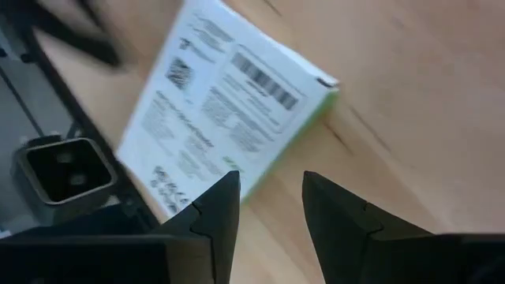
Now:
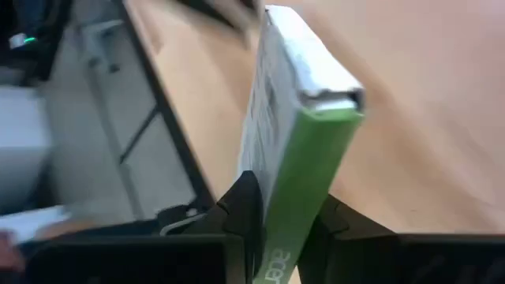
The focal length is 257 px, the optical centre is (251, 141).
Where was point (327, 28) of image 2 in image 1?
out of view
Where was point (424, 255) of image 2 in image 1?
on the gripper
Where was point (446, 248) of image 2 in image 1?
on the gripper
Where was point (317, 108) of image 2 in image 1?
moved
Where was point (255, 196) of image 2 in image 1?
on the gripper
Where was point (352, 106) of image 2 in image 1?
moved
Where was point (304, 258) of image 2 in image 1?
on the gripper
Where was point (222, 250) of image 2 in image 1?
on the gripper
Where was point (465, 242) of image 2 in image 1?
on the gripper
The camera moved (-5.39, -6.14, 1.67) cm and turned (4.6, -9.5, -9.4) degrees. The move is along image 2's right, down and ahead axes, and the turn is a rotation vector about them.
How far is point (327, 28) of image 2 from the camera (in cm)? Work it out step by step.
In image 1: out of view, so can't triangulate
Depth ≈ 14.2 cm
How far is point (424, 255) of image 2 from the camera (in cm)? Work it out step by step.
In image 1: it moves with the camera, so can't triangulate
Depth ≈ 3.4 cm
